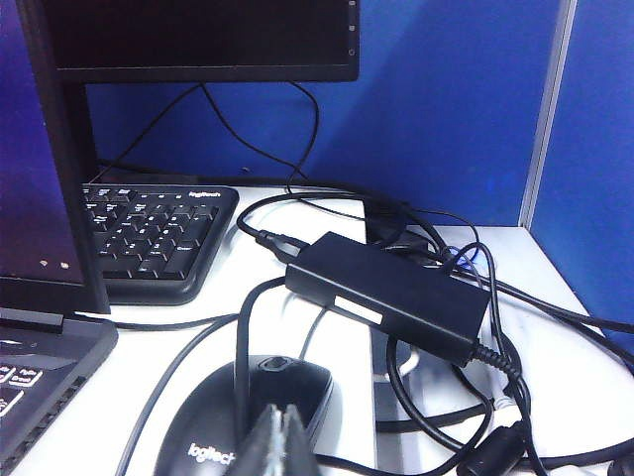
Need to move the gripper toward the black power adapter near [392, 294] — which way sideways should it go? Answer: Right.
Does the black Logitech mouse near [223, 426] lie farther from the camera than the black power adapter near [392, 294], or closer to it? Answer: Closer.
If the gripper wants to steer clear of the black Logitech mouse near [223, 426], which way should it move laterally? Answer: Right.
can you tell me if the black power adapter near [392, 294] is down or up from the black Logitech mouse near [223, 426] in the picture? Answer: Up.
